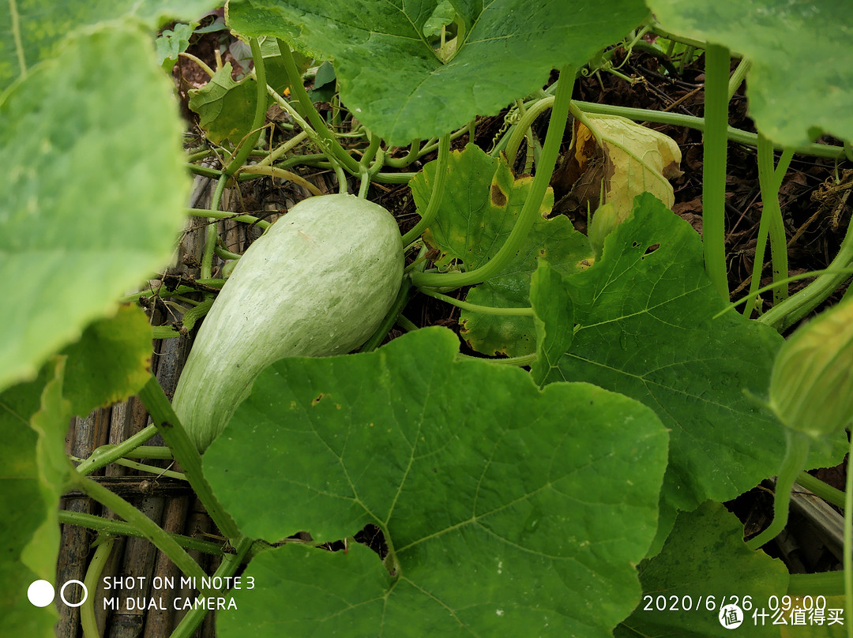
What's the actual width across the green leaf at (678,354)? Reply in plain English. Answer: That'd be about 189 mm.
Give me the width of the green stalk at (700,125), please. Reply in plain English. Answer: Maybe 9 mm.
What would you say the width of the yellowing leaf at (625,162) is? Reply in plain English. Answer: 94 mm, roughly.
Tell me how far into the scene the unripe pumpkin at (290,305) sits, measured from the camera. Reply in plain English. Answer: Around 621 mm.
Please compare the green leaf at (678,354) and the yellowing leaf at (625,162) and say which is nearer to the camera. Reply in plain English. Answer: The green leaf is in front.
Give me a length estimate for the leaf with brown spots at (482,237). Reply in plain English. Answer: 175 mm.
